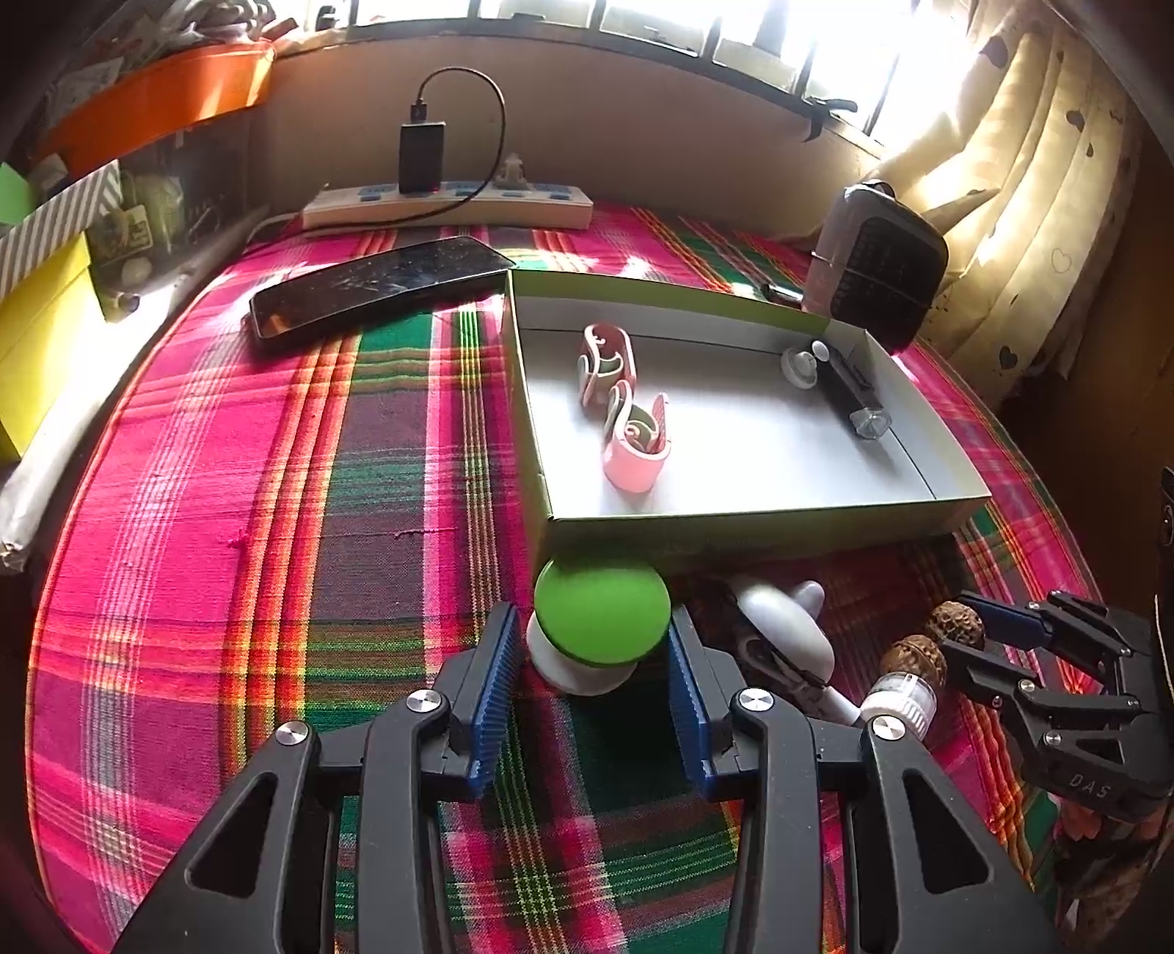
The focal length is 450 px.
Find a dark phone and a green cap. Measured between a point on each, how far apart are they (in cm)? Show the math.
Dark phone: at (409, 279), depth ≈ 22.3 cm
Green cap: at (605, 614), depth ≈ 10.4 cm
Offset across the image ≈ 18.5 cm
Depth offset = 22.3 - 10.4 = 11.9 cm
Distance = sqrt(offset across the image^2 + depth offset^2) = sqrt(18.5^2 + 11.9^2) = 22.0 cm
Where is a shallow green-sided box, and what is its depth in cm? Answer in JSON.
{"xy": [764, 472], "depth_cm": 19.0}
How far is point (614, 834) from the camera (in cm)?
9.6
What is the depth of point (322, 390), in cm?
17.3
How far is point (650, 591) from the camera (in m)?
0.110
